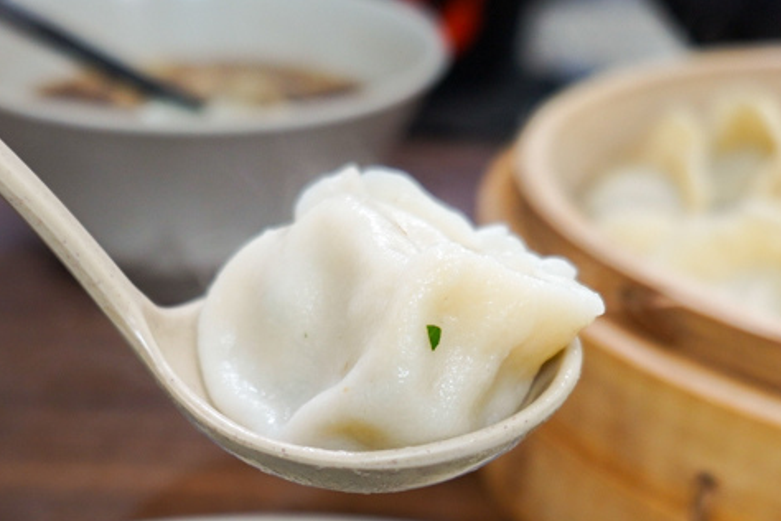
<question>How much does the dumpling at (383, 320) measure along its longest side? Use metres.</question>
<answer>0.060 metres</answer>
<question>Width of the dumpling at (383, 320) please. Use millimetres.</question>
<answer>42 millimetres</answer>
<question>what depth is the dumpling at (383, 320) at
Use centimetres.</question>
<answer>28.5 centimetres</answer>
